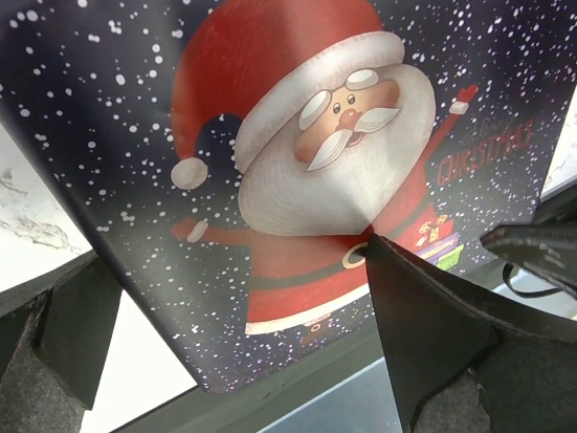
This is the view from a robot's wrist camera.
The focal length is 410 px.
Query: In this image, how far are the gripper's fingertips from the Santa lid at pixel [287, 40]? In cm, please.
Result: roughly 8.0 cm
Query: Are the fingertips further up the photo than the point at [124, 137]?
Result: no
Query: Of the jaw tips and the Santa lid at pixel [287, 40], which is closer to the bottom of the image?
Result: the jaw tips
